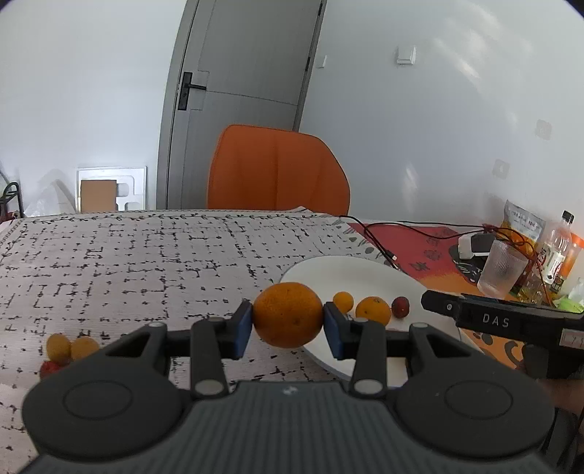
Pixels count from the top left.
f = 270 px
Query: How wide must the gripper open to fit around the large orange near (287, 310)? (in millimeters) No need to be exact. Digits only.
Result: 35
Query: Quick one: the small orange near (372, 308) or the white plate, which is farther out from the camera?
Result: white plate
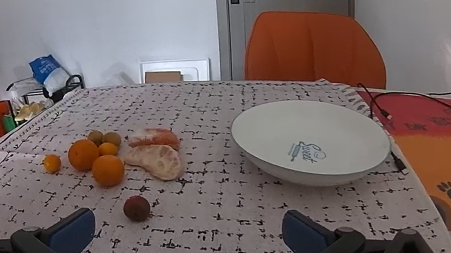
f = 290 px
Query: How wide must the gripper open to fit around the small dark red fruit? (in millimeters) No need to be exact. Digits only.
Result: 26
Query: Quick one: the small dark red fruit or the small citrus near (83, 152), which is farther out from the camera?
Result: small citrus
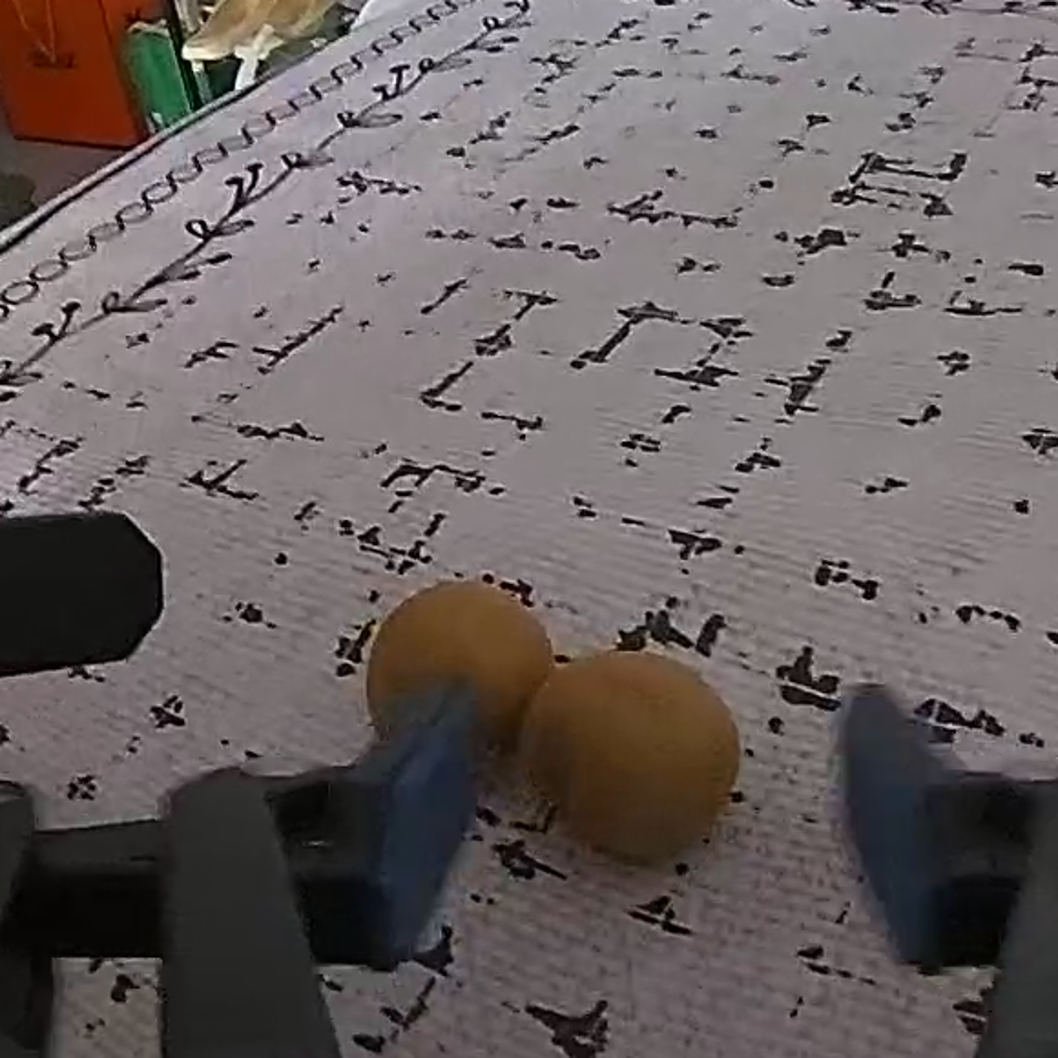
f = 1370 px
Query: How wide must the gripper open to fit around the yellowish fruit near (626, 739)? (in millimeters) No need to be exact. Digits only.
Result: 28
